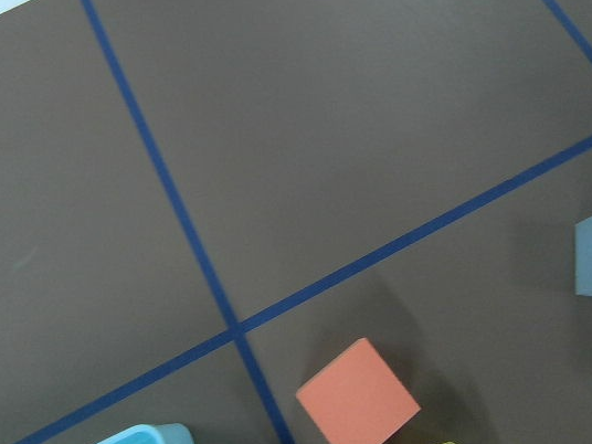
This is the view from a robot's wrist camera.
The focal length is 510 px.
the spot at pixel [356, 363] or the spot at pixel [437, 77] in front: the spot at pixel [356, 363]
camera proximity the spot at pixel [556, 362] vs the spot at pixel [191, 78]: the spot at pixel [556, 362]
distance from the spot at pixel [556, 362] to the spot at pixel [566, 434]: 5.4 centimetres
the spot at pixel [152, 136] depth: 47.4 centimetres
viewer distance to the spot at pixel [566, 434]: 40.6 centimetres
